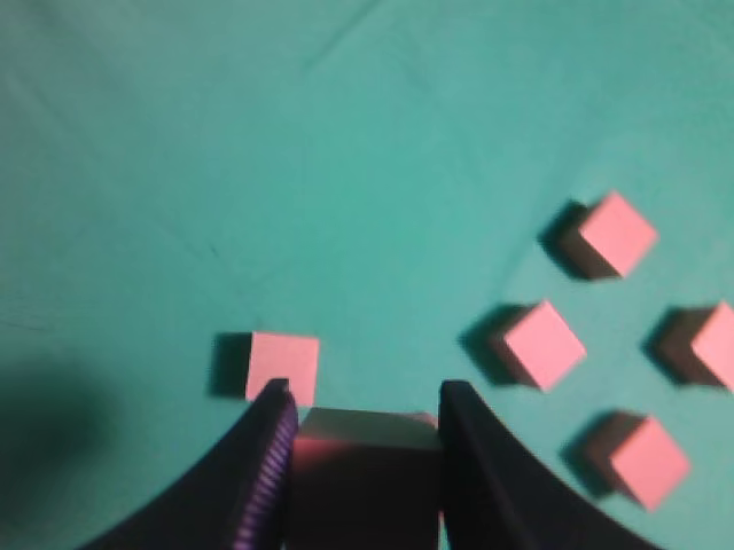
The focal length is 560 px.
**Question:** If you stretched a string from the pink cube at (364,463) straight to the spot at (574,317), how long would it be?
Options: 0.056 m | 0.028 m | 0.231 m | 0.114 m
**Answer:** 0.231 m

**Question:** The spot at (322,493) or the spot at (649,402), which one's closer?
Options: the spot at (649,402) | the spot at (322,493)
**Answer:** the spot at (322,493)

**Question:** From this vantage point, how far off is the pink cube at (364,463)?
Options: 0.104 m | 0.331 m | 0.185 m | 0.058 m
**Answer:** 0.104 m

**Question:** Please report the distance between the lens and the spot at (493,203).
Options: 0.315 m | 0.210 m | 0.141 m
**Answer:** 0.315 m

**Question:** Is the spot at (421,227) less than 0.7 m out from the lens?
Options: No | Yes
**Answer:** Yes

